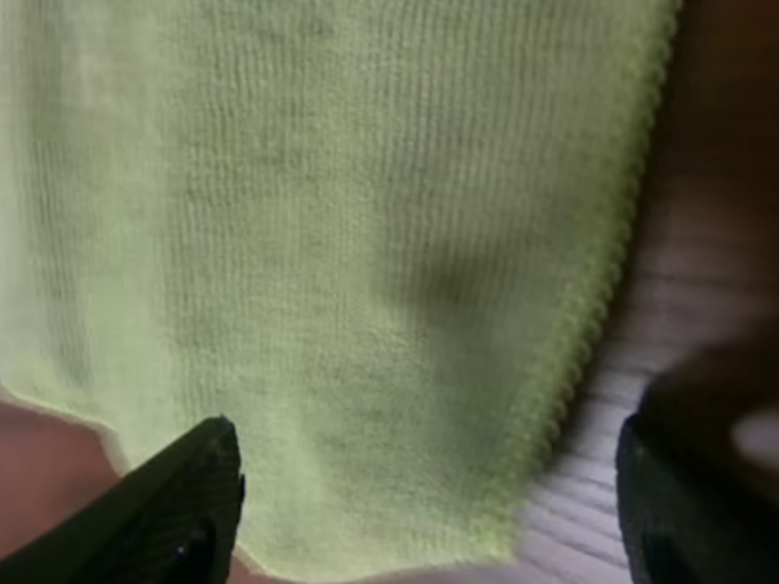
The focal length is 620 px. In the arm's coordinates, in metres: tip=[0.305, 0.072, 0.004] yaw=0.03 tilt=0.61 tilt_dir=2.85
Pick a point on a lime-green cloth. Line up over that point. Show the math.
Lime-green cloth: pixel (266, 113)
Spot straight below the gripper: (476, 417)
Error right in the image ≈ -0.049 m
Error up in the image ≈ 0.050 m
Image right, in the arm's axes = (cos(yaw), sin(yaw)) = (cos(0.03), sin(0.03)) = (1.000, 0.030)
Image up, in the arm's axes = (-sin(yaw), cos(yaw)) = (-0.030, 1.000)
Move = error right × image right + error up × image up = -0.049 × (1.000, 0.030) + 0.050 × (-0.030, 1.000) = (-0.051, 0.049) m
Target = tip + move = (0.305, 0.072) + (-0.051, 0.049) = (0.254, 0.121) m
Length of the move = √((-0.051)² + 0.049²) = 0.071 m
Lined up already (within 0.02 m)? 0.071 ≥ 0.02, so no
